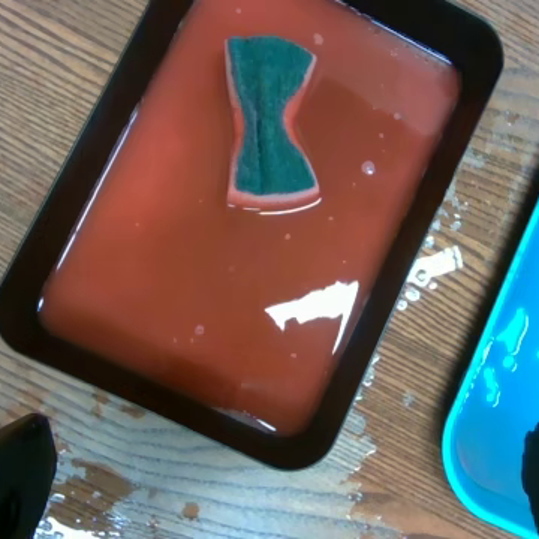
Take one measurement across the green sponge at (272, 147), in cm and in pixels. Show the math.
True size ≈ 9.4 cm
Edge pixels: (271, 37), (273, 210)
Apparent size = √((273 - 271)² + (210 - 37)²) = 173 px
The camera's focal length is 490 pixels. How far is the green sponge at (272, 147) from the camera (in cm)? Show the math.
Distance = focal length × true size / apparent size = 490 × 9.4 / 173 = 26.6 cm
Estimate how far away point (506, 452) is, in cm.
29.8
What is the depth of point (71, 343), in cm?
27.1
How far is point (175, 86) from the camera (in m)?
0.286
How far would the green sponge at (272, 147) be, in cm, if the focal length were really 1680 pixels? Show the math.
Distance = focal length × true size / apparent size = 1680 × 9.4 / 173 = 91.3 cm
